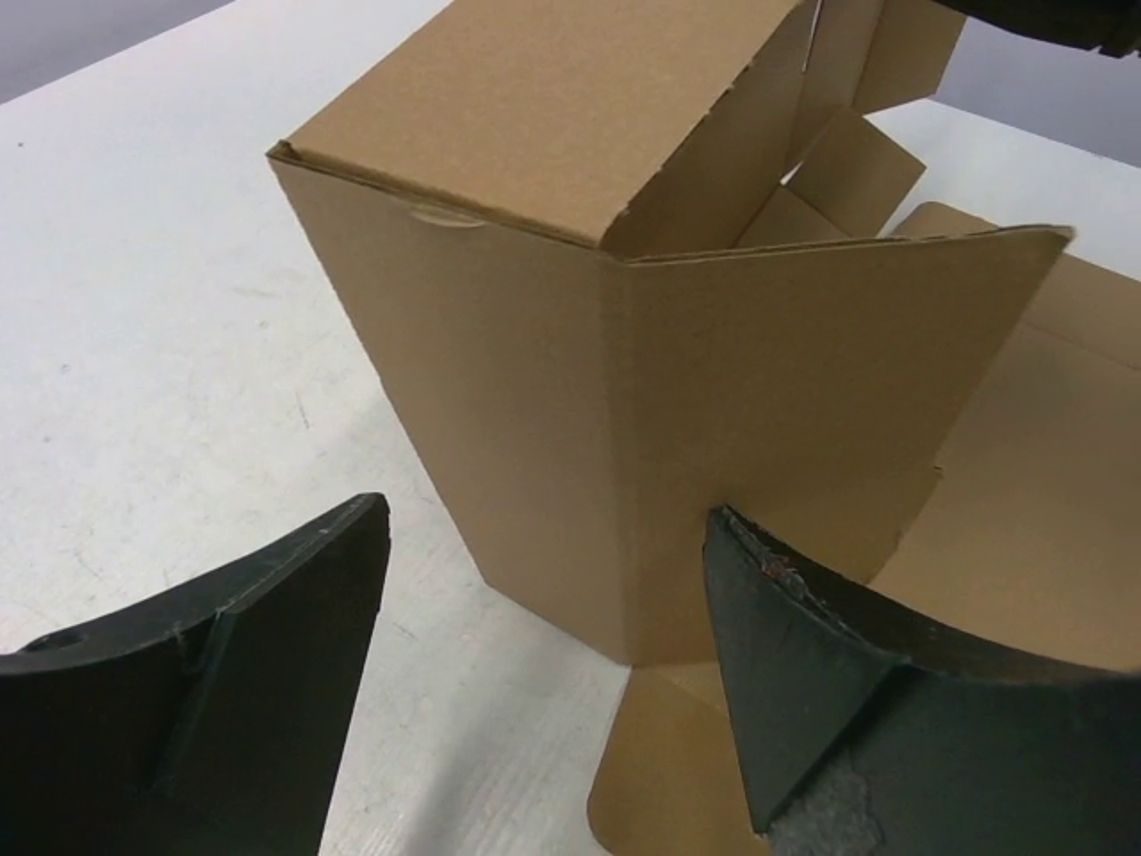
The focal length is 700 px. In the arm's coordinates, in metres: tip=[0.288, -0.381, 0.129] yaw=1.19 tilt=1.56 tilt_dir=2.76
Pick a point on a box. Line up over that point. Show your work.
Box: at (587, 355)
Going straight down, the gripper lands at: (535, 693)
Gap right in the image: about 0.007 m
Gap up in the image: about 0.004 m
Image right, in the arm's axes = (cos(yaw), sin(yaw)) = (cos(1.19), sin(1.19)) = (0.372, 0.928)
Image up, in the arm's axes = (-sin(yaw), cos(yaw)) = (-0.928, 0.372)
Move = gap right * image right + gap up * image up = 0.007 * (0.372, 0.928) + 0.004 * (-0.928, 0.372) = (-0.001, 0.008) m
New position = tip + move = (0.288, -0.381) + (-0.001, 0.008) = (0.287, -0.373) m
Distance to move = sqrt((-0.001)^2 + 0.008^2) = 0.008 m
Lined up before moving (within 0.02 m)? 0.008 < 0.02, so yes
